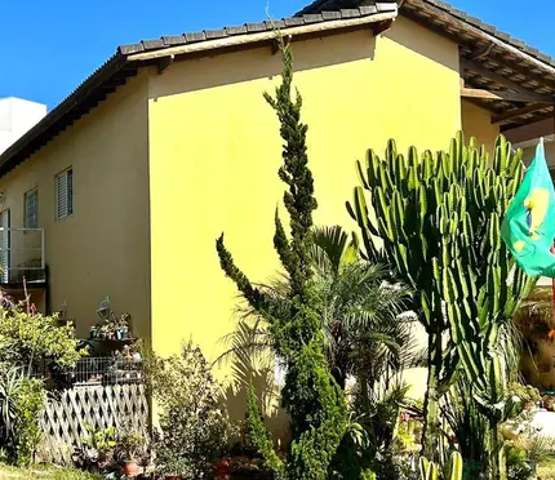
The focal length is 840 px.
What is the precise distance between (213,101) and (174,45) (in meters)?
1.22

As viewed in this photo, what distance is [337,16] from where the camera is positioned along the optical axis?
13.2m

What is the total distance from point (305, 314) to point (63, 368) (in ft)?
15.0

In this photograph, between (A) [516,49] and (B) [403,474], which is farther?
(A) [516,49]

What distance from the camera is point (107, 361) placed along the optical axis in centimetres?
1200

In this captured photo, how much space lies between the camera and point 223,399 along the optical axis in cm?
1211

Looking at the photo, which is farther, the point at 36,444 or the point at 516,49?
the point at 516,49

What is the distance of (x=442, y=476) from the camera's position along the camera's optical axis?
897 cm

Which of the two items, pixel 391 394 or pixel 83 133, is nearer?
pixel 391 394

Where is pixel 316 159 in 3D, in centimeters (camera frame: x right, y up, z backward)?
(64, 131, -1355)

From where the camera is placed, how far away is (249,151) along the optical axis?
12.9 m

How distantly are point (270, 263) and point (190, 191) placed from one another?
5.54 ft

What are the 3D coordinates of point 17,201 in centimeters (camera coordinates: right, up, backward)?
(-657, 98, -2157)

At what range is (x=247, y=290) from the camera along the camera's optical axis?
8.93 meters

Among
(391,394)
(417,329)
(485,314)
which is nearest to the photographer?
(485,314)

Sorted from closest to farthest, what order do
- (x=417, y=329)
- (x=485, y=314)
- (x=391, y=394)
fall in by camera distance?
(x=485, y=314)
(x=391, y=394)
(x=417, y=329)

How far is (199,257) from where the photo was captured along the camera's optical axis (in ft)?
40.4

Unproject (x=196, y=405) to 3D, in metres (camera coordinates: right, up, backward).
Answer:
(-1.06, -2.19, -11.32)

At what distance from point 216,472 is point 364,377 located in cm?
227

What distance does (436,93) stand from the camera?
1480 cm

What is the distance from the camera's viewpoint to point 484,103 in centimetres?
1733

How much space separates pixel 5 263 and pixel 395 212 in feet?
45.9

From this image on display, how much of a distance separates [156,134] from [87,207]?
361cm
